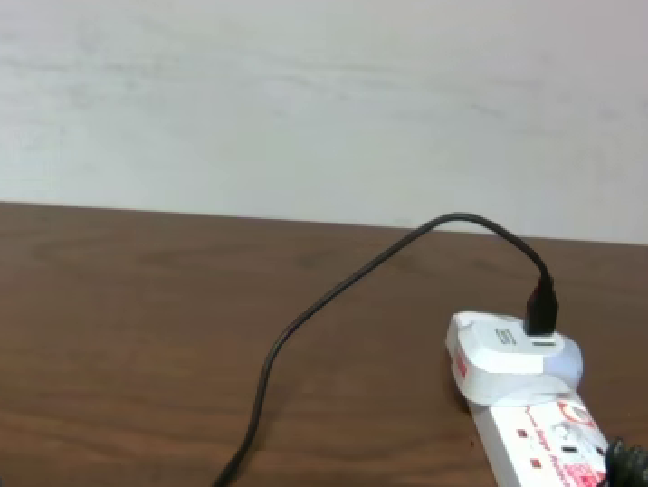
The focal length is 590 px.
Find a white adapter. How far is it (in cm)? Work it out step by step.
Pixel: (518, 370)
Edges: (491, 466), (600, 434)
Span in the image = sqrt((600 - 491)**2 + (466 - 434)**2) = 114 px
True span ~ 5.9 cm
Depth = focal length * true span / span in the image = 590 * 5.9 / 114 = 30.5 cm
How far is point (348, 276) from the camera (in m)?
0.52
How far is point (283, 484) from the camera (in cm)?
30.9
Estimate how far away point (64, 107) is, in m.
0.56
